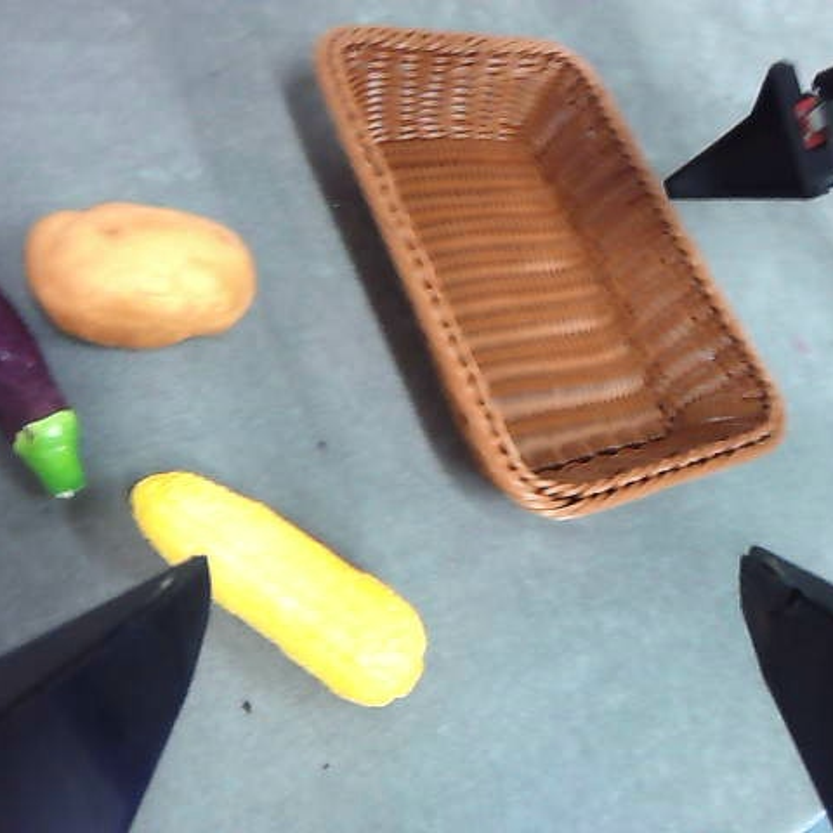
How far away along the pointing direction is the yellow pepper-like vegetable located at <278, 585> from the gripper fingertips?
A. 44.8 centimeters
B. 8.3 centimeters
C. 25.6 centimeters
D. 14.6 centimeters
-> D.
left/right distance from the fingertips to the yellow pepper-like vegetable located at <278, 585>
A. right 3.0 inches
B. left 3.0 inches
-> B.
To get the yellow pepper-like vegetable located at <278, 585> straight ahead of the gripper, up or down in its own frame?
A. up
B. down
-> B.
